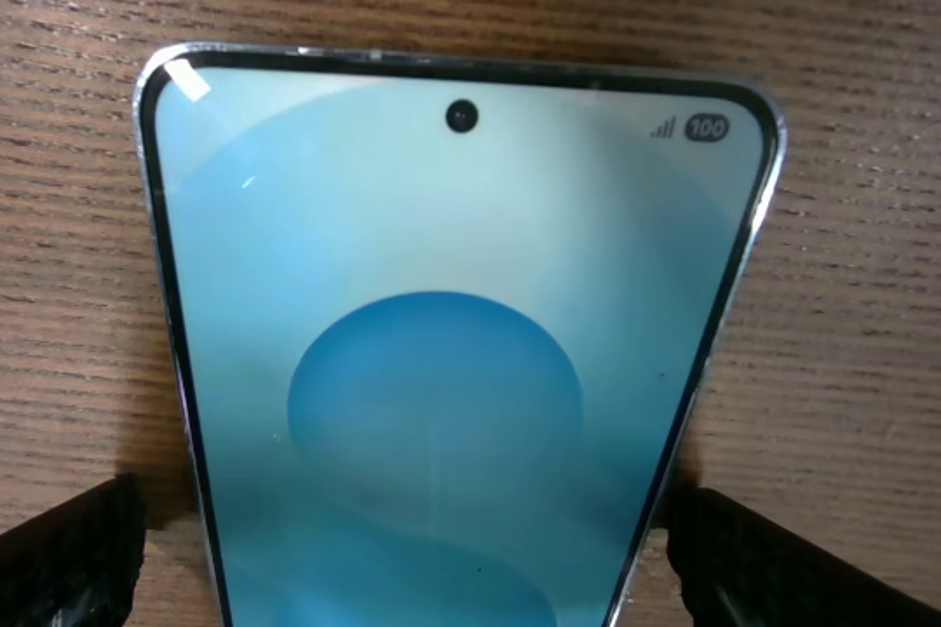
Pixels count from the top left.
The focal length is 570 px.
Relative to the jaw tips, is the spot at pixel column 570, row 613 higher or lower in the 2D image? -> lower
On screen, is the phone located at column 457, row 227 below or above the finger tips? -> above
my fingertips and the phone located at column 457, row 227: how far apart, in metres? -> 0.052
